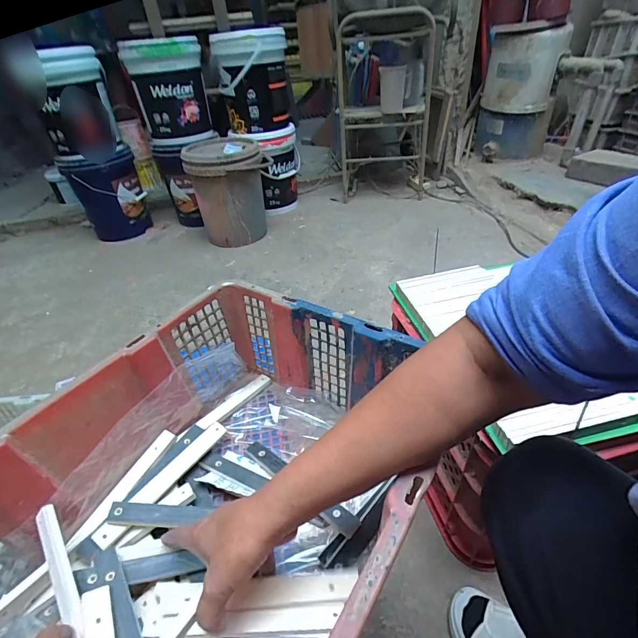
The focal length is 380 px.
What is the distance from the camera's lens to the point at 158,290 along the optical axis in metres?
1.37

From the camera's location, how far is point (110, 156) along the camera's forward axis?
4.903 feet

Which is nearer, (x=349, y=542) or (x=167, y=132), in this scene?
(x=349, y=542)

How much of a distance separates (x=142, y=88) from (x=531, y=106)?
1817 mm

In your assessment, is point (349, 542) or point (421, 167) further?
point (421, 167)

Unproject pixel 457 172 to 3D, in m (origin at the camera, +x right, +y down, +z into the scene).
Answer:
(0.727, -0.767, 1.980)

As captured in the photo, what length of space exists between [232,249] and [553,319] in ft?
4.68

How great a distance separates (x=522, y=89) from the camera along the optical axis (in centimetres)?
190.1

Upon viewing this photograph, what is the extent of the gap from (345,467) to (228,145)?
1.47 m

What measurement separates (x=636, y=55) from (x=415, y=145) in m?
1.26

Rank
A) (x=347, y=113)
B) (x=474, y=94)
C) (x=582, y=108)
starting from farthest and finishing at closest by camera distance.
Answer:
(x=474, y=94) > (x=582, y=108) > (x=347, y=113)

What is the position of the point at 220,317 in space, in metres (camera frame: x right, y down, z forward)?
(-0.138, -0.002, 0.528)

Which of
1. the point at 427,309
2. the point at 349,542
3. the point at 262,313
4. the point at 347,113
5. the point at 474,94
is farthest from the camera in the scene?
the point at 474,94

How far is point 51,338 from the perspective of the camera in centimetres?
118.1

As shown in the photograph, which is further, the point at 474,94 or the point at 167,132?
the point at 474,94

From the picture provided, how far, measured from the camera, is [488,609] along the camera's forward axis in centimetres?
54.0

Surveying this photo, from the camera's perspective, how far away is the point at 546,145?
2.20 metres

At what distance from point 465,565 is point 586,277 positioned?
61.2cm

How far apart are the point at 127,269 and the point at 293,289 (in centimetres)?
68.5

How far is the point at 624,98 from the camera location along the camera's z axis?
197.6 cm

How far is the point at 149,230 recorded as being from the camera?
5.660 feet

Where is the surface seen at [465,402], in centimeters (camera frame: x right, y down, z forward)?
(10.0, 5.7, 25.8)

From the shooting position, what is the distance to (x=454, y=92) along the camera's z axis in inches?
84.36
